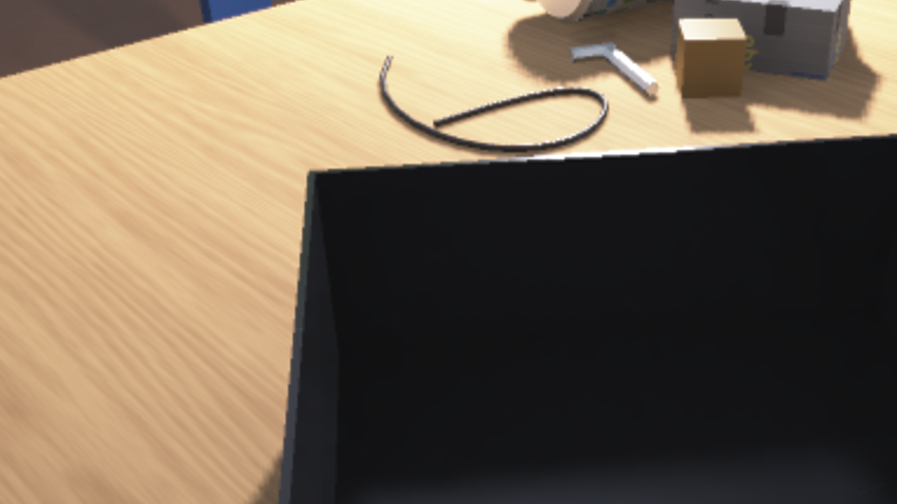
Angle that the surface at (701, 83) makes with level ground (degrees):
90
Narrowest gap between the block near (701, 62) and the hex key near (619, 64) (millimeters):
11
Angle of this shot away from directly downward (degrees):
60
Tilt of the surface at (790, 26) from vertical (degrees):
0
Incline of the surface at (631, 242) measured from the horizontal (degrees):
90
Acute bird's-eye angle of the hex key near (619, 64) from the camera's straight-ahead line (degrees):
14
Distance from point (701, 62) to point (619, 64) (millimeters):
55
